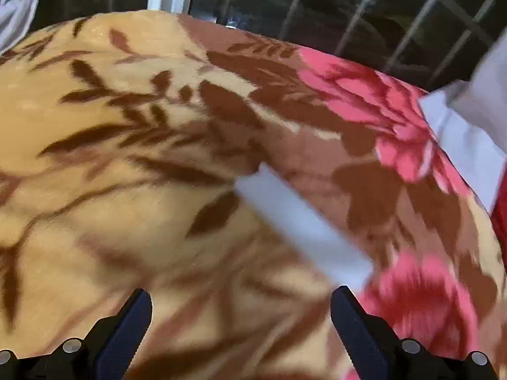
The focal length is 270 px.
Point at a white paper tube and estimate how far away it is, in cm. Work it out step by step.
Pixel: (302, 225)
Edges: (291, 244), (318, 213)
Span in pixels = sqrt((318 - 291)^2 + (244 - 213)^2) = 41 px
Physical span: about 2.8 cm
Distance from the camera = focal length * physical span / span in pixels = 270 * 2.8 / 41 = 18.4 cm
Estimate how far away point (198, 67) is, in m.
0.257
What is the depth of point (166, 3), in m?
0.252
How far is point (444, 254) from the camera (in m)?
0.240
